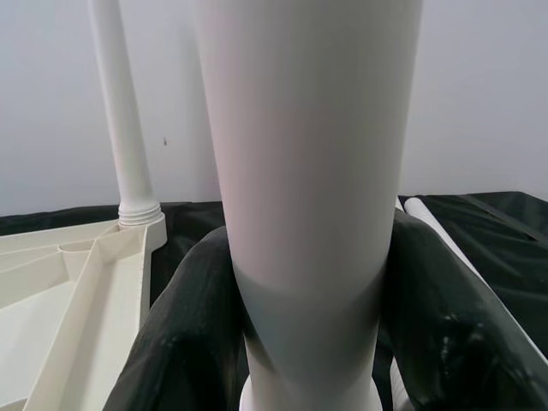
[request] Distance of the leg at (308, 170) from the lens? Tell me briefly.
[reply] The leg at (308, 170) lies at roughly 5.6 cm from the camera.
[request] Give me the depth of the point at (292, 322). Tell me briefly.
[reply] The point at (292, 322) appears at a camera distance of 6.8 cm.
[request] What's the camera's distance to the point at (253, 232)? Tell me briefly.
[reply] Looking through the camera, the point at (253, 232) is about 6.3 cm away.
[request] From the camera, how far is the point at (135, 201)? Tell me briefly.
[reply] The point at (135, 201) appears at a camera distance of 42.9 cm.
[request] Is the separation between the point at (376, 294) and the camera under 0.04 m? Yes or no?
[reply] no
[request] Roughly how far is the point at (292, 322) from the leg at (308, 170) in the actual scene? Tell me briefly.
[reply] As the crow flies, the point at (292, 322) to the leg at (308, 170) is 3.1 cm.
